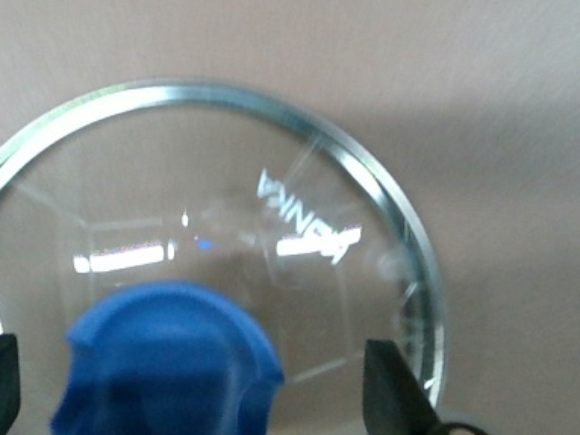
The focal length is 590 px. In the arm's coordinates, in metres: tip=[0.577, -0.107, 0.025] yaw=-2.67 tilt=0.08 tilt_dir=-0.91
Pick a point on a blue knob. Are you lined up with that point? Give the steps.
Blue knob: at (171, 394)
Where the gripper would land: (192, 372)
Error right in the picture ~ -0.004 m
Error up in the picture ~ 0.002 m
Picture right, in the arm's axes = (cos(yaw), sin(yaw)) = (cos(-2.67), sin(-2.67)) = (-0.891, -0.454)
Picture up, in the arm's axes = (-sin(yaw), cos(yaw)) = (0.454, -0.891)
Move = error right * picture right + error up * picture up = -0.004 * (-0.891, -0.454) + 0.002 * (0.454, -0.891) = (0.004, 0.000) m
Goal = tip + move = (0.577, -0.107) + (0.004, 0.000) = (0.581, -0.107) m
Distance to move = sqrt(0.004**2 + 0.000**2) = 0.004 m
Lined up (within 0.02 m)? 0.004 < 0.02, so yes
